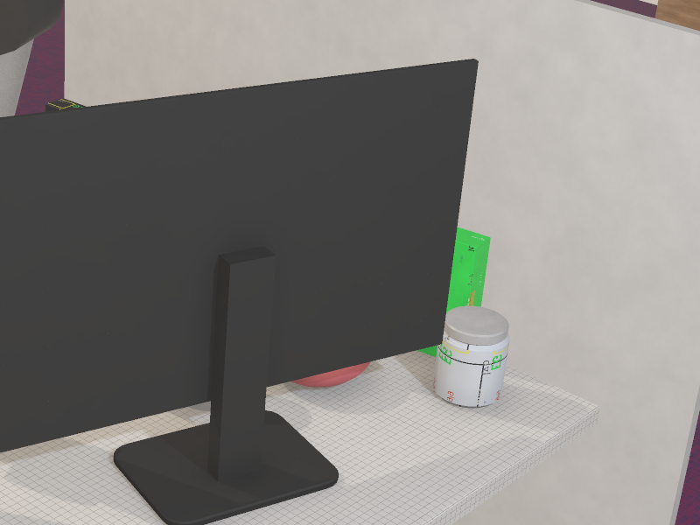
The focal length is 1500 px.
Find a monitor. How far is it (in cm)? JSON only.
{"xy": [223, 267], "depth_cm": 156.9}
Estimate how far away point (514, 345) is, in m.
2.344
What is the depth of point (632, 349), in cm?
220.4
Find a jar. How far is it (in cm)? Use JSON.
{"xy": [472, 357], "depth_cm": 184.5}
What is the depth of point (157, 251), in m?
1.531
